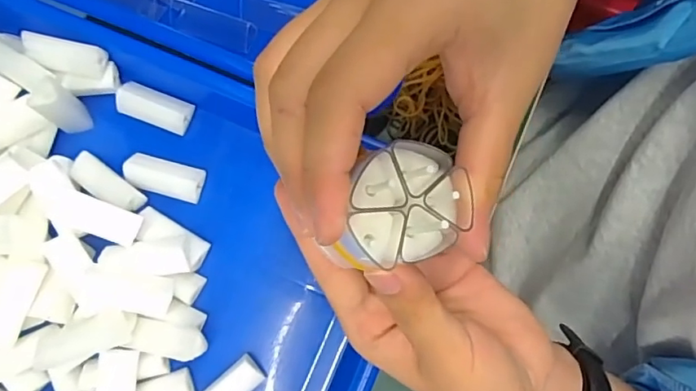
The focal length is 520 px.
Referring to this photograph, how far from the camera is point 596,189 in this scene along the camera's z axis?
0.352 m

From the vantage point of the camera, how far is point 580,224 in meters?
0.363

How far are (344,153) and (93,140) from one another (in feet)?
0.819

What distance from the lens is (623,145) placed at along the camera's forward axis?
33.6 centimetres

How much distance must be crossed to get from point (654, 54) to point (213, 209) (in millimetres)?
267

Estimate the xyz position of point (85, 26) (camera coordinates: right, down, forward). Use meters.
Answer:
(-0.163, -0.105, 0.324)

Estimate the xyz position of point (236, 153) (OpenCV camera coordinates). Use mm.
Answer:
(-70, -26, 331)

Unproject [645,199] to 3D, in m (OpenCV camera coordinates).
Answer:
(0.172, 0.002, 0.303)

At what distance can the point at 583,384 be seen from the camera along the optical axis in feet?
0.809

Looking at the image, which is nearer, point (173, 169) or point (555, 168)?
point (173, 169)

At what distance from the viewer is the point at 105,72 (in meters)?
0.324

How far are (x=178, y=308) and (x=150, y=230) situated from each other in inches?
1.89

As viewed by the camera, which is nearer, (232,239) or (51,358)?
(51,358)

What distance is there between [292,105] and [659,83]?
253 millimetres

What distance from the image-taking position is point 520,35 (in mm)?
170

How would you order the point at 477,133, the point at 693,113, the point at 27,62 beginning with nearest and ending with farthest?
1. the point at 477,133
2. the point at 693,113
3. the point at 27,62

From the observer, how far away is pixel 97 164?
1.034 ft

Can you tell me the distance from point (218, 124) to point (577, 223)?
0.829 feet

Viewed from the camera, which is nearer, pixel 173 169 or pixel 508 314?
pixel 508 314

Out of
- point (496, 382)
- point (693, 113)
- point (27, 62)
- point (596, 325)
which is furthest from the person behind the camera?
point (596, 325)

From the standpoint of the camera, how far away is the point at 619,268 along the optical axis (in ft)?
1.093

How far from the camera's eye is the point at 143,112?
0.329 m

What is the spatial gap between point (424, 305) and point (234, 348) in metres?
0.153
